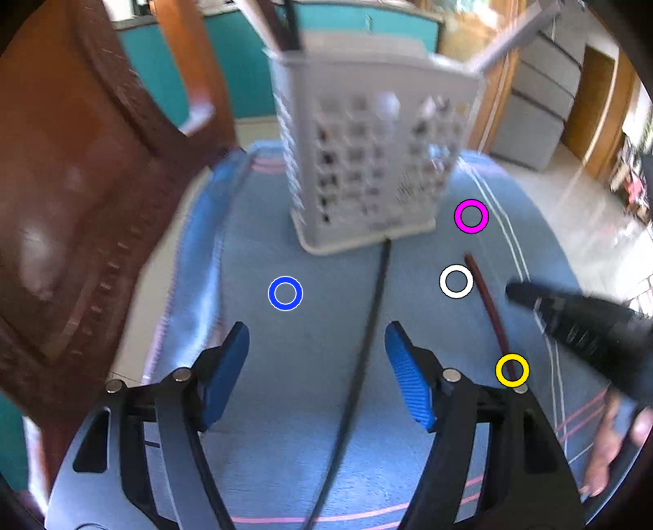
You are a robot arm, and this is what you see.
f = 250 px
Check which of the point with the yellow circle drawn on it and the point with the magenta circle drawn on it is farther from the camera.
the point with the magenta circle drawn on it
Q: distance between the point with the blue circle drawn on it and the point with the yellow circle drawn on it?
192 mm
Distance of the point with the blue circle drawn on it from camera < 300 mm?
yes
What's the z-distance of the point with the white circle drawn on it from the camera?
190 mm
